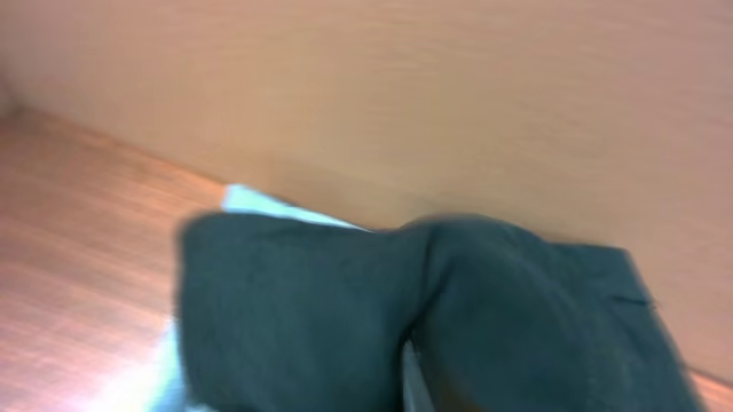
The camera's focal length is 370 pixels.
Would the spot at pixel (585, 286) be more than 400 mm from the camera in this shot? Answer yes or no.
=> No
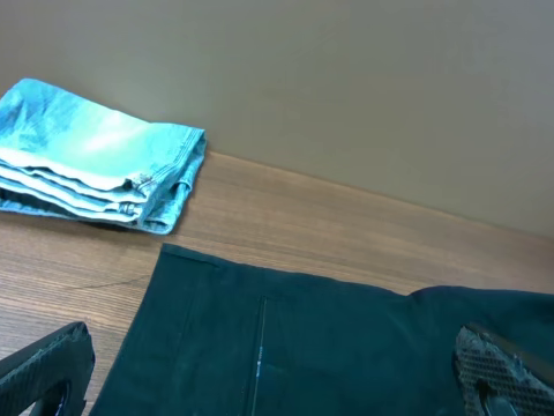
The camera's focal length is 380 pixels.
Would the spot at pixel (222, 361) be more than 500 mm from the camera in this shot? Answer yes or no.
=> No
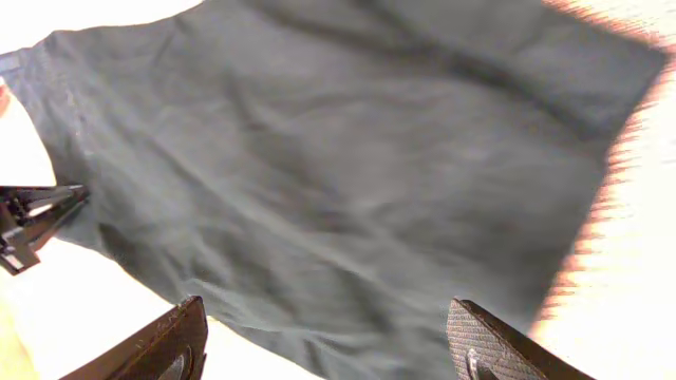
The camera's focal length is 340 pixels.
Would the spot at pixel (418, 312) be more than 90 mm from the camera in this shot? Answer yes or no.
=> Yes
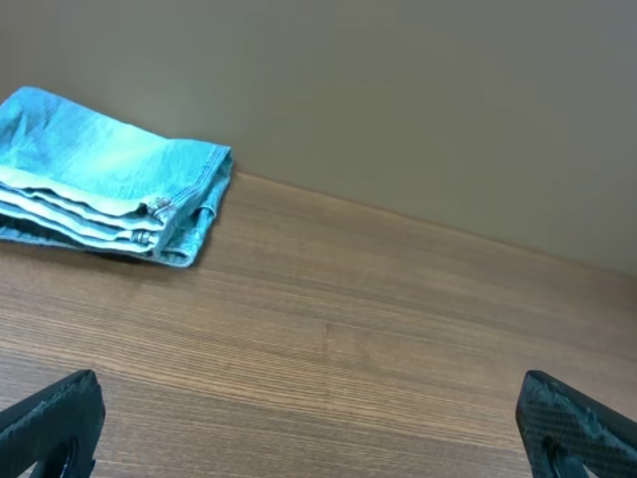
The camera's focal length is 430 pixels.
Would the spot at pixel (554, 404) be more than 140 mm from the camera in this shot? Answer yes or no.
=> No
